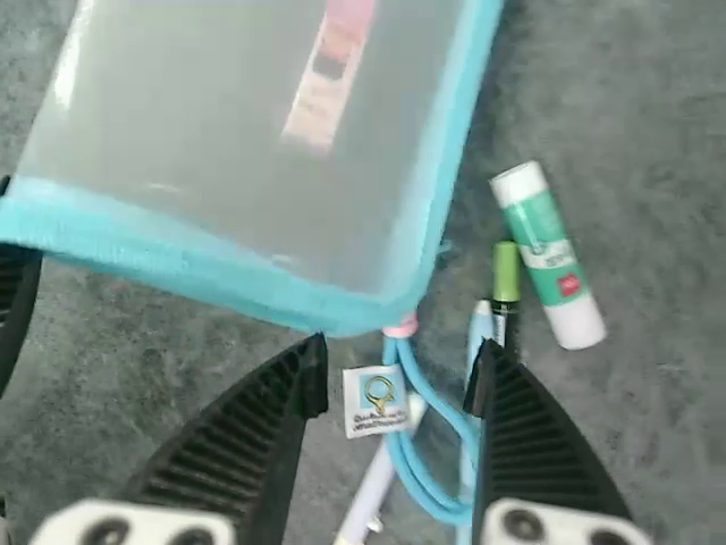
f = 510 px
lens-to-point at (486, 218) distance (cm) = 22.5
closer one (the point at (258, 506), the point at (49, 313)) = point at (258, 506)
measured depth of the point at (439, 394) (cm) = 23.8
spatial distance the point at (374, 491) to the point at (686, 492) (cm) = 15.2
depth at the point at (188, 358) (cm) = 23.2
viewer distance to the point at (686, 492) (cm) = 24.8
